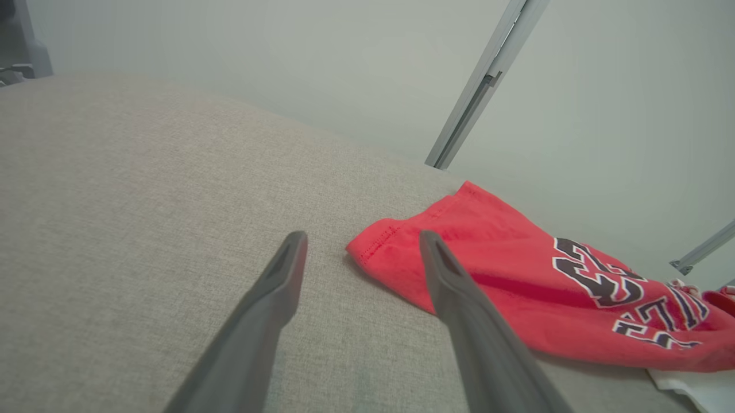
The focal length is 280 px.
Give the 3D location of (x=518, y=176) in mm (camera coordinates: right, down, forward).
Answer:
(413, -59, 755)

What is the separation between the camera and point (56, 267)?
0.142m

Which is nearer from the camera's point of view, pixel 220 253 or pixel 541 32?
pixel 220 253

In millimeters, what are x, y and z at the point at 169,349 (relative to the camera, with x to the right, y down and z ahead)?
(-94, 73, 133)

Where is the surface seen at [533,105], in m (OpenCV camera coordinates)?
(0.390, -0.216, 0.647)

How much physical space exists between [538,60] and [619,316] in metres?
0.567

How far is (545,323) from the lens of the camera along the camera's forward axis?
0.199 m

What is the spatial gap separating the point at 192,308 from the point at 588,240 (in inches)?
19.66

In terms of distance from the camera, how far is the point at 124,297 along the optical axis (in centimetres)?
14.3

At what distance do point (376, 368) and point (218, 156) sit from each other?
220 mm

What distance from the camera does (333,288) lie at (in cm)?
18.8

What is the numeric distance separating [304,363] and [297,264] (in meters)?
0.088

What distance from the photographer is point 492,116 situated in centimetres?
66.9

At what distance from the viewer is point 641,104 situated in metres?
0.624

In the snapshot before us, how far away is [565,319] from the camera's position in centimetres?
20.3

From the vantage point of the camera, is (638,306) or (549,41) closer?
(638,306)

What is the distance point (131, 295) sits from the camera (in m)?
0.145

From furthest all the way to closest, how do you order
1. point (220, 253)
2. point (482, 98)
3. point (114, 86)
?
point (482, 98) > point (114, 86) > point (220, 253)

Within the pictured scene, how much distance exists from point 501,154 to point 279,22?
58.9 centimetres

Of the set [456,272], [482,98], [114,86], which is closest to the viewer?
[456,272]

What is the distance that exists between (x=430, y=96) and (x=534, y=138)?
292 millimetres

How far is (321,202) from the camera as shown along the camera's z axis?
254 millimetres

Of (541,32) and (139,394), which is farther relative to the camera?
(541,32)
